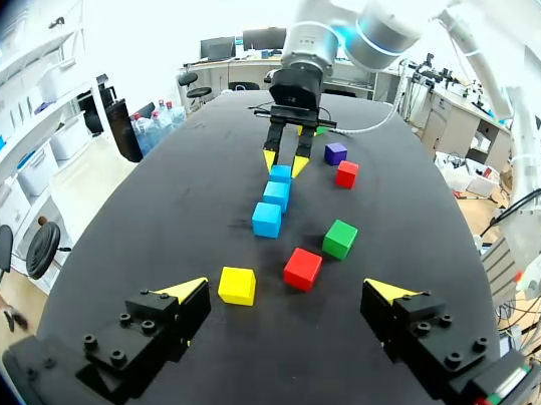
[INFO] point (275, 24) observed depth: 2.140 m.
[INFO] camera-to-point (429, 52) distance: 1.339 m.
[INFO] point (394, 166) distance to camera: 0.372 m.
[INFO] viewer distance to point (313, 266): 0.203 m.
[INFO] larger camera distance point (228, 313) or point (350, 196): Point (350, 196).
